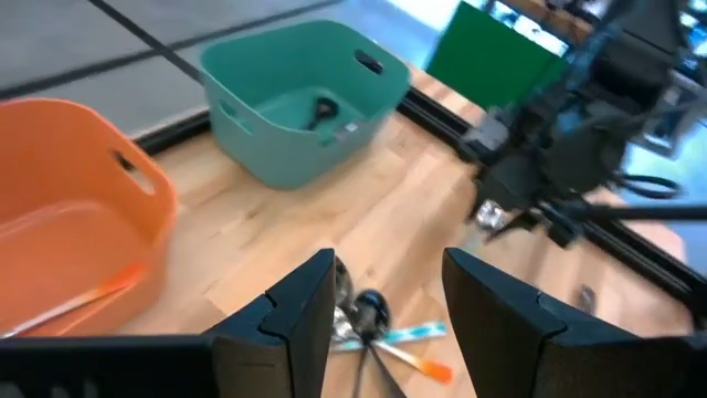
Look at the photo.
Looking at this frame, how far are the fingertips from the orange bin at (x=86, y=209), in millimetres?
394 millimetres.

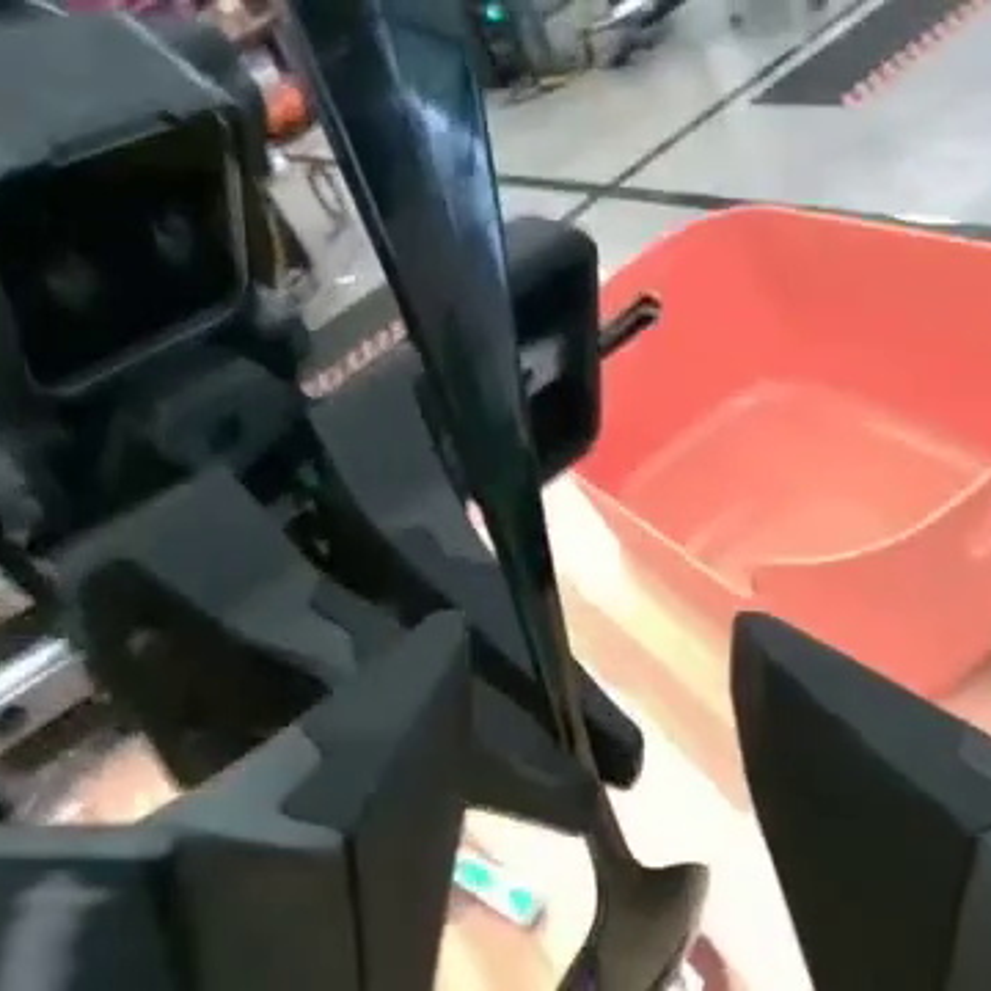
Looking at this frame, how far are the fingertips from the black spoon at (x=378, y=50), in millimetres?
70 millimetres.

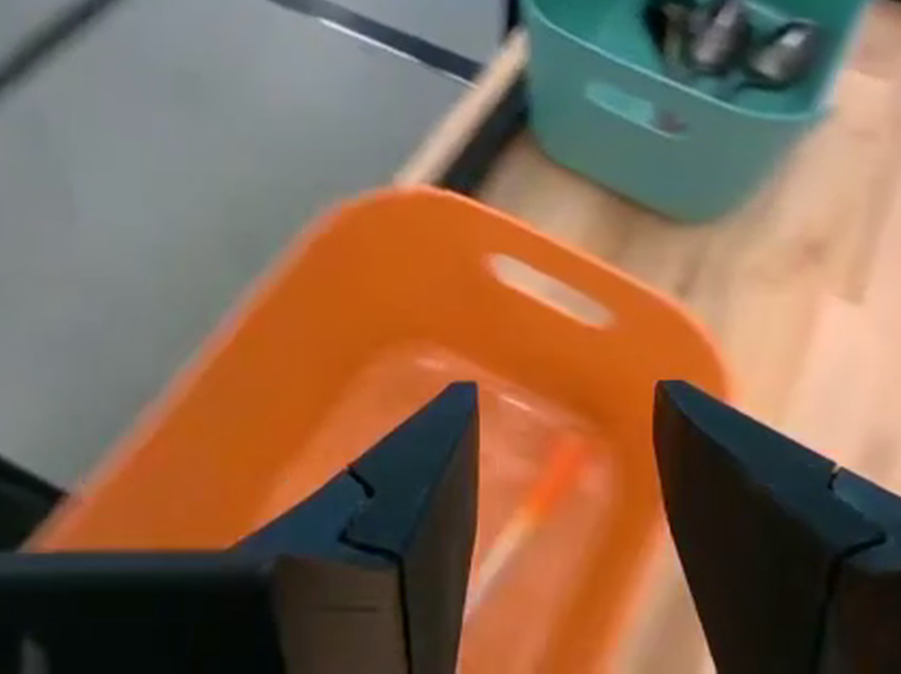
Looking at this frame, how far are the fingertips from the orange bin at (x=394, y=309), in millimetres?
253 millimetres.

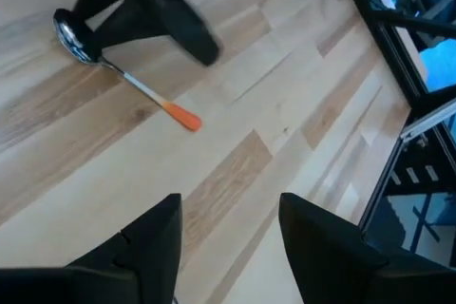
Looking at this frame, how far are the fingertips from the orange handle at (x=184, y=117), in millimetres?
236 millimetres.

